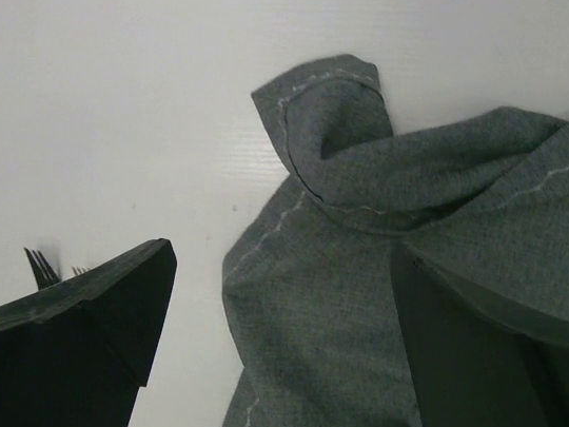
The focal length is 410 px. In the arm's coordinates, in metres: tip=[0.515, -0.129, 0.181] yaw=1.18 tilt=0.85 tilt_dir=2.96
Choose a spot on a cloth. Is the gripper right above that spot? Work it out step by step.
Cloth: at (507, 197)
Going straight down, the gripper lands at: (335, 213)
Offset right in the image ≈ 0.107 m
Offset up in the image ≈ 0.013 m
Image right, in the arm's axes = (cos(yaw), sin(yaw)) = (cos(1.18), sin(1.18)) = (0.381, 0.925)
Image up, in the arm's axes = (-sin(yaw), cos(yaw)) = (-0.925, 0.381)
Move = offset right · image right + offset up · image up = 0.107 · (0.381, 0.925) + 0.013 · (-0.925, 0.381) = (0.029, 0.104) m
Target = tip + move = (0.515, -0.129) + (0.029, 0.104) = (0.544, -0.025) m
Length of the move = √(0.029² + 0.104²) = 0.108 m
Lined up (within 0.02 m)? 0.108 ≥ 0.02, so no
